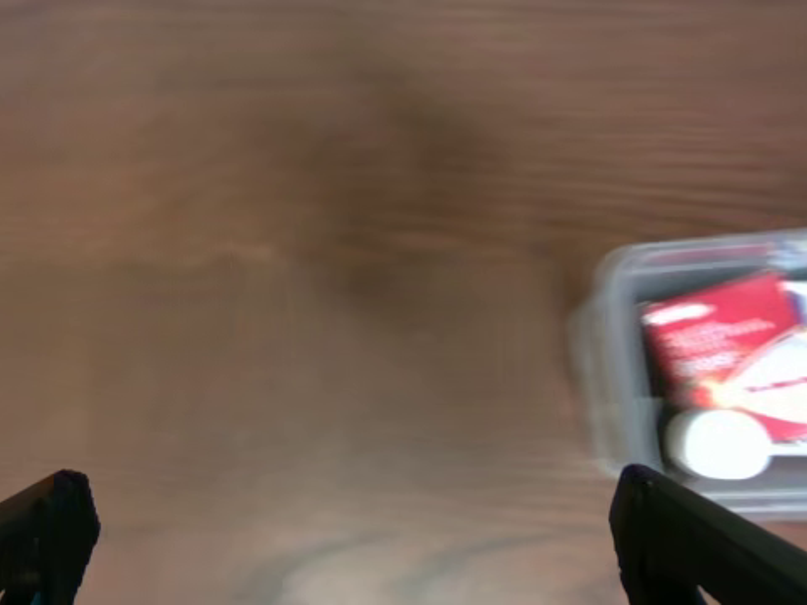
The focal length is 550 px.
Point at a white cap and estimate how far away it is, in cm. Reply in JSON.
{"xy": [718, 444], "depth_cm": 31.5}
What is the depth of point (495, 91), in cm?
40.8
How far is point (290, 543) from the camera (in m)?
0.353
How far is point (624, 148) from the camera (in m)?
0.390
